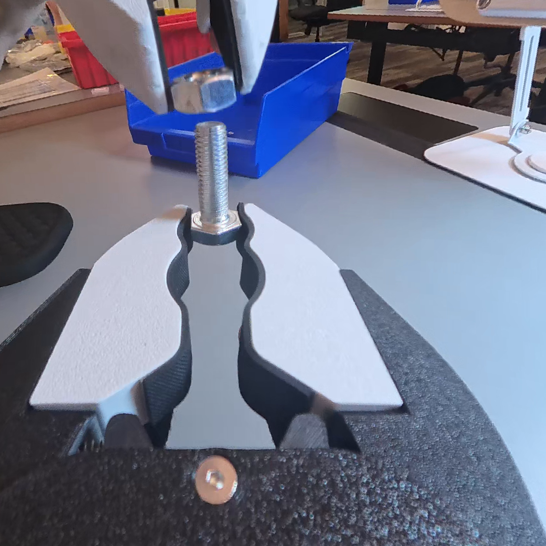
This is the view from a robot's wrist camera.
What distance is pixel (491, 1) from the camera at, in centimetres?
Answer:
33.6 centimetres
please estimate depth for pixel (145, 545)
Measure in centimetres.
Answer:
4.6 centimetres
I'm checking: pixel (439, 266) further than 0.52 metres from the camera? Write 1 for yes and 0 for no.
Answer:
0
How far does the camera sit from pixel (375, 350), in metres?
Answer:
0.080 metres
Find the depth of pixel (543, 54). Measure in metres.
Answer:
3.543 metres
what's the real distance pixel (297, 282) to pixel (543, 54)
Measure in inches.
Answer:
185.5 inches
